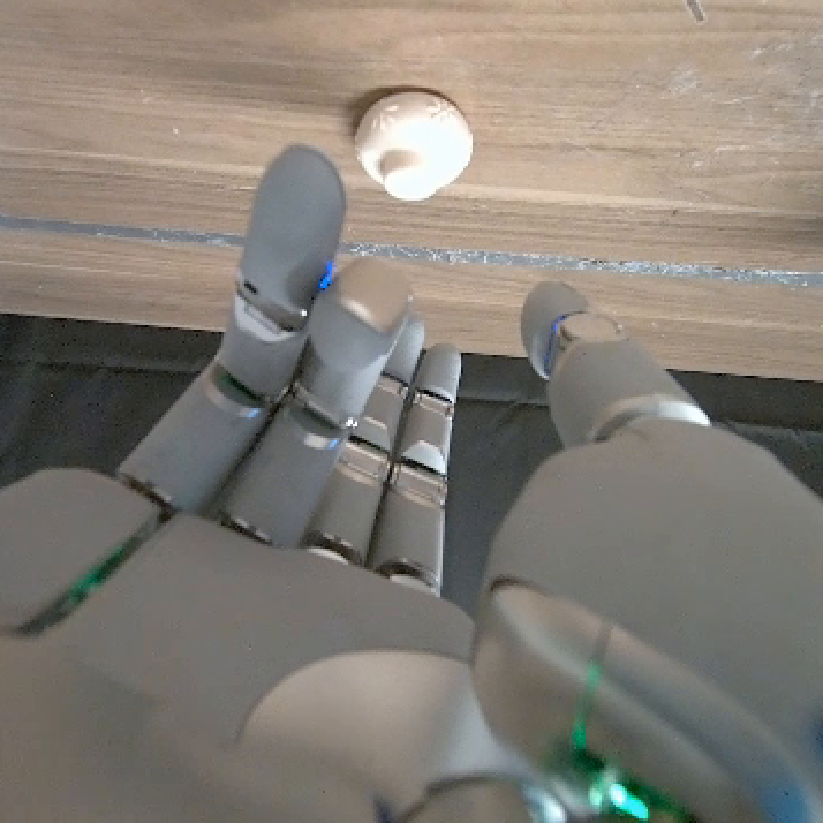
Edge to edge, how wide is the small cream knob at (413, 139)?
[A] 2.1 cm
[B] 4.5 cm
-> [B]
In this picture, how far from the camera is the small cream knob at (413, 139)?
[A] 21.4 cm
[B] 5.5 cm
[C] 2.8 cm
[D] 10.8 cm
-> [A]
